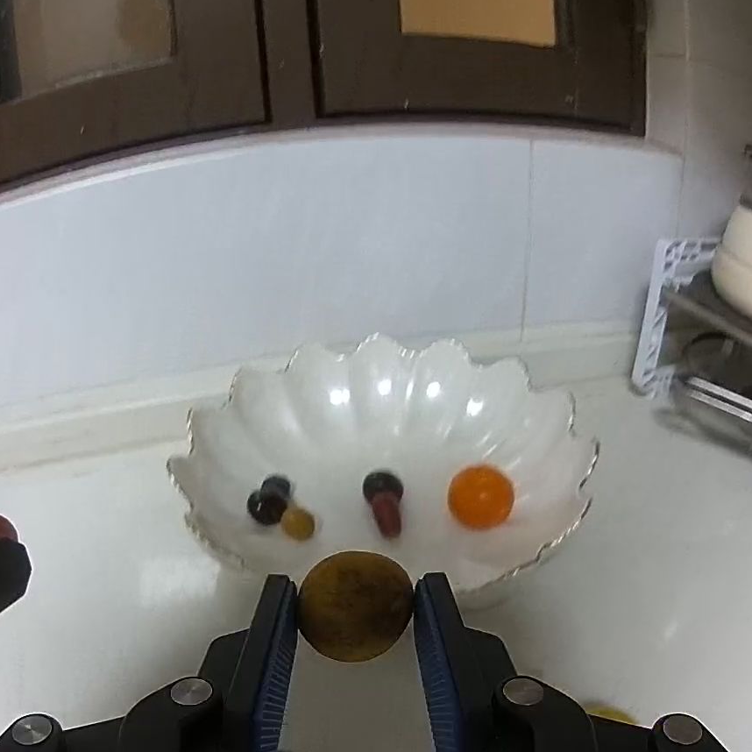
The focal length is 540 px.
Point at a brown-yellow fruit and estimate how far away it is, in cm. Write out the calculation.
Position in the image: (354, 599)
Opposite edges: (355, 551), (355, 661)
Apparent size = 661 − 551 = 110 px
True size ≈ 2.5 cm
Depth = focal length × true size / apparent size = 540 × 2.5 / 110 = 12.3 cm
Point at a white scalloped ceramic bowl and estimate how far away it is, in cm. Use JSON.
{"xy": [325, 421], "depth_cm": 45.9}
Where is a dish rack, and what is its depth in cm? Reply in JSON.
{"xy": [680, 286], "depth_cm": 42.2}
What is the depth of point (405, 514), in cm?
38.2
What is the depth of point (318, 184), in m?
0.398
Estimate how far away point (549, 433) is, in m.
0.377
